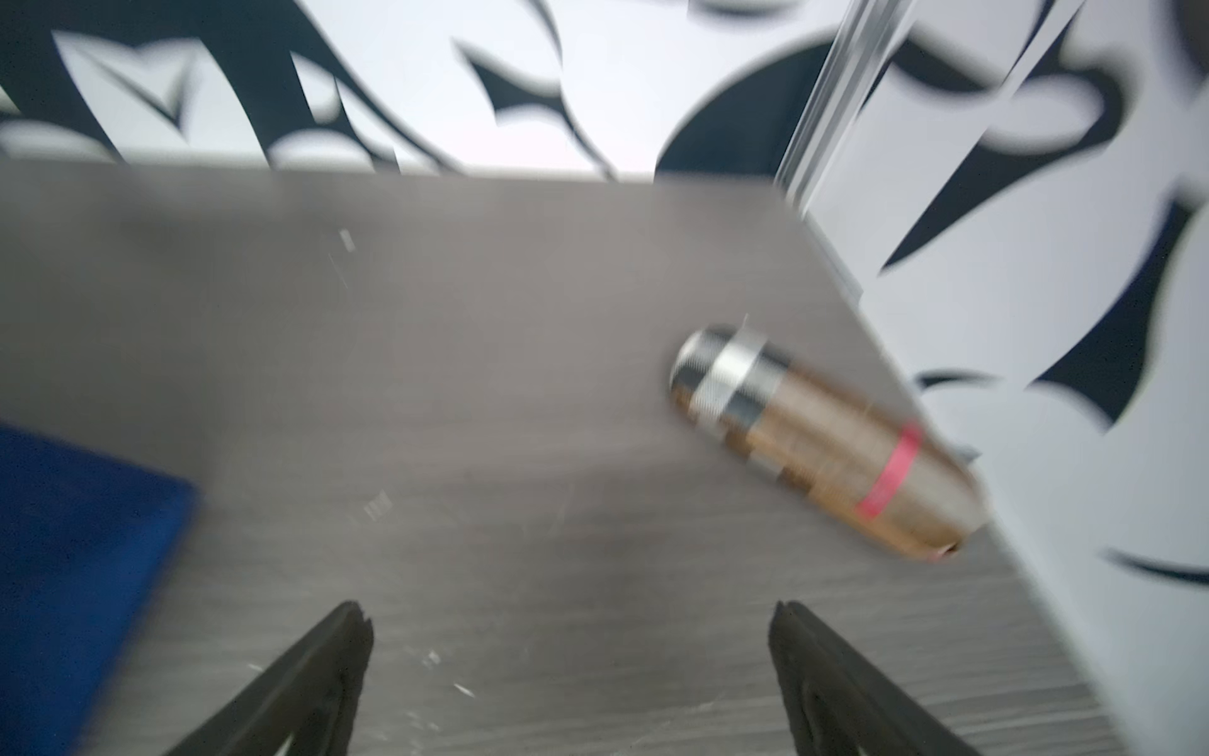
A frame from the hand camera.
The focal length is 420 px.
[request] gripper aperture needed for the brown plaid case? Reply in plain English.
[reply] Close to 5.7 centimetres.
[request] Give me the depth of the brown plaid case. Reply in plain English.
[reply] It's about 20.7 centimetres away.
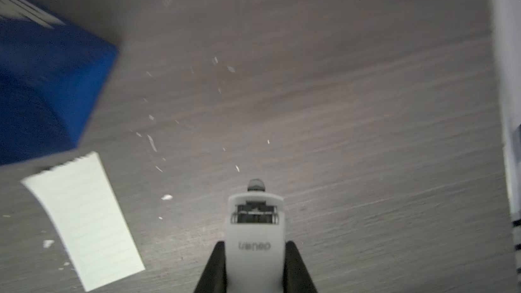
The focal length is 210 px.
[request] gripper aperture needed for the lined slip? Reply in plain English.
[reply] Close to 7.1 centimetres.
[request] Give me the depth of the lined slip. Reply in plain English.
[reply] It's about 22.2 centimetres away.
